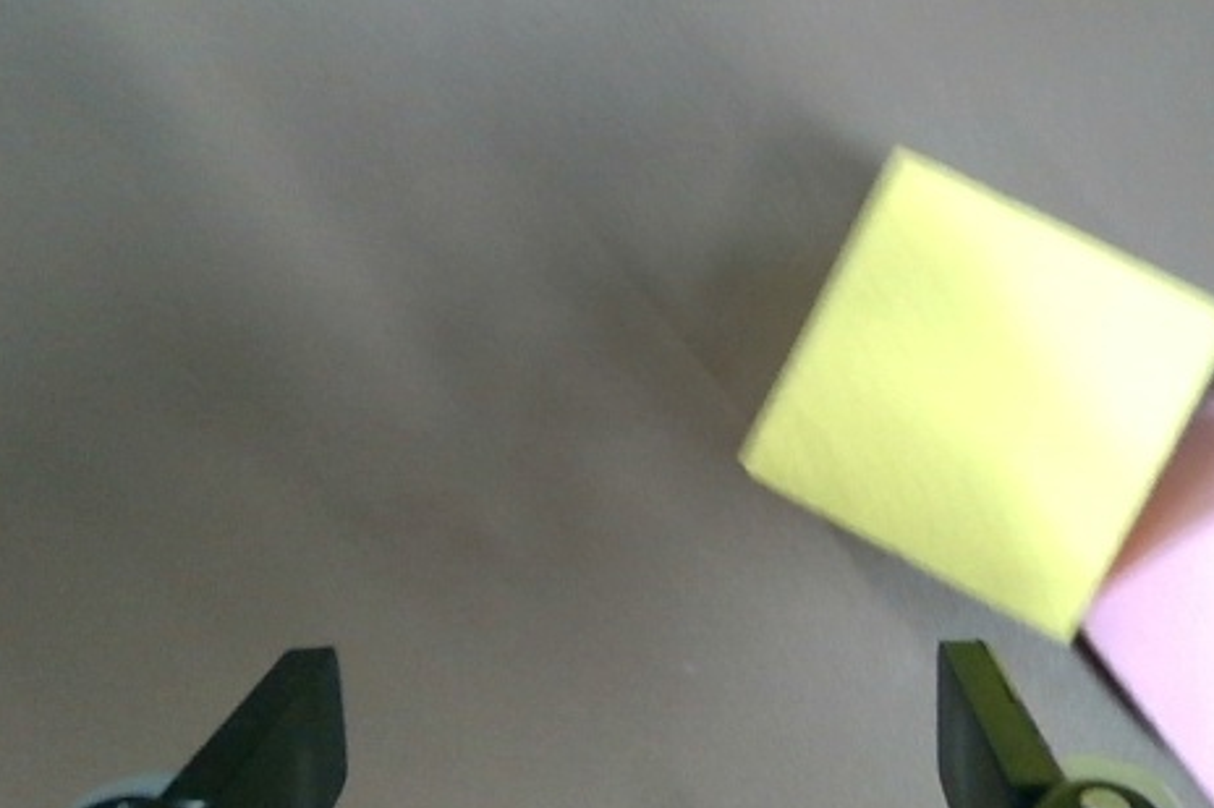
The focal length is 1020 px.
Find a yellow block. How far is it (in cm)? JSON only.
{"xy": [985, 396], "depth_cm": 16.6}
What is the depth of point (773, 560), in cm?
23.0
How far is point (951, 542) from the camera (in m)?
0.17
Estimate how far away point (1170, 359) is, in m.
0.16
